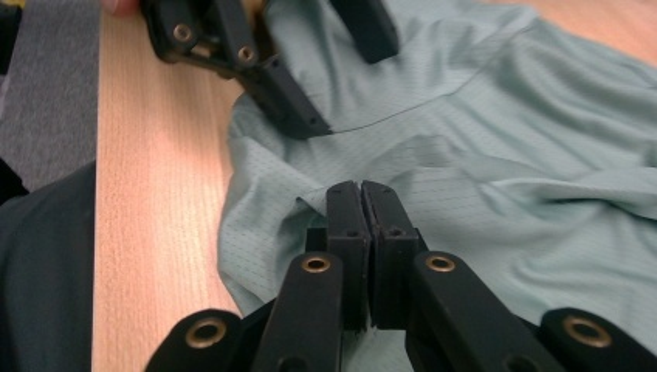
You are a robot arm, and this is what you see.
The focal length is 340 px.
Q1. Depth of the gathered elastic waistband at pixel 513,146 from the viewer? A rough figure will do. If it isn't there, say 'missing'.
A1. missing

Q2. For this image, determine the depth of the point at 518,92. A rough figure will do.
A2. I'd say 7 inches.

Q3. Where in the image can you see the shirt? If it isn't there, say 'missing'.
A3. 498,130

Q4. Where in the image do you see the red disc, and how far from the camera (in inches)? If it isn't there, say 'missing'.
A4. missing

